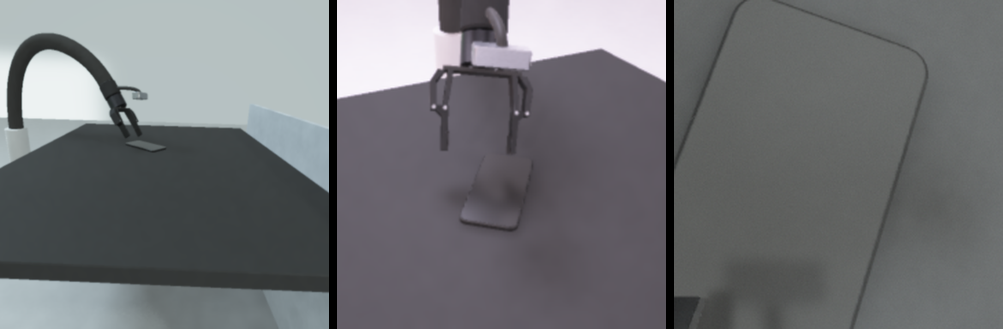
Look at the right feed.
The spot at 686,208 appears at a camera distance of 15.8 cm.
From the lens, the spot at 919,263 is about 17.2 cm away.
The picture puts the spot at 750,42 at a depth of 17.4 cm.
